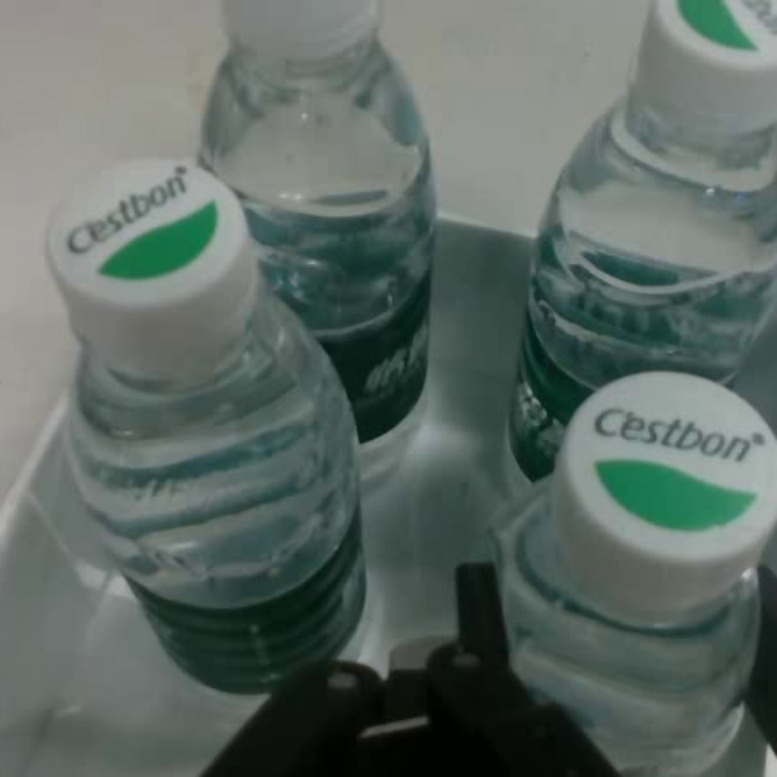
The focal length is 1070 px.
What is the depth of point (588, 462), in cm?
14.7
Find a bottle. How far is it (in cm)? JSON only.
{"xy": [211, 430], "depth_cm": 19.8}
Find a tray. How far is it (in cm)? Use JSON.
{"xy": [48, 731], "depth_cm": 31.6}
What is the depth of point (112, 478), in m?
0.21
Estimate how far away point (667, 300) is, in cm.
24.6
